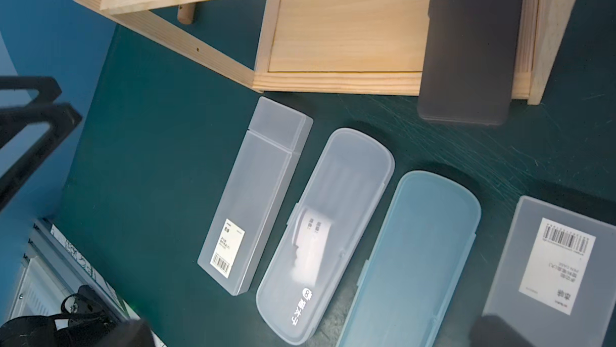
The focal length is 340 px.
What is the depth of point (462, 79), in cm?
28.7
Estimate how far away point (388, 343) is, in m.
0.305
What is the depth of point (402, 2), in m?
0.344
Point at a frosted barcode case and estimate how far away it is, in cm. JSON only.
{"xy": [274, 139], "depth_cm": 40.6}
